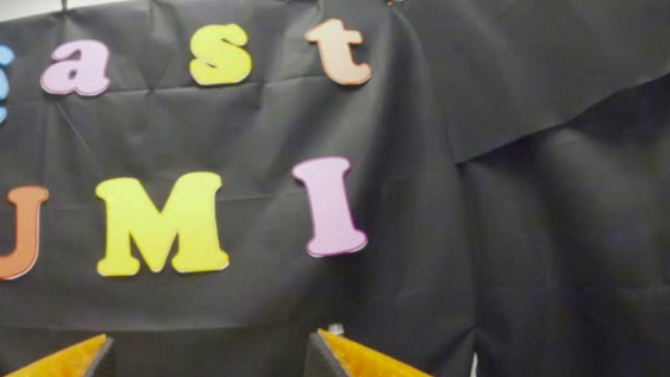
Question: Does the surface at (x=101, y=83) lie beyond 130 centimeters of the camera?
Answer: no

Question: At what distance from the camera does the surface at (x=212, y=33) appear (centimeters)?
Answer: That's 105.8 centimeters.

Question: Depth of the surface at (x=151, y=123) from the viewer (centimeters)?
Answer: Depth: 94.6 centimeters.

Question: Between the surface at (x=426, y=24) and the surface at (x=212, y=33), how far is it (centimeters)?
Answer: It comes to 72.5 centimeters.

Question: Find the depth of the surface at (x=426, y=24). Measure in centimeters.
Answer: The surface at (x=426, y=24) sits about 119.1 centimeters away.

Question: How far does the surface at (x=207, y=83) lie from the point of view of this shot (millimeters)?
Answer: Looks like 1015 millimeters.

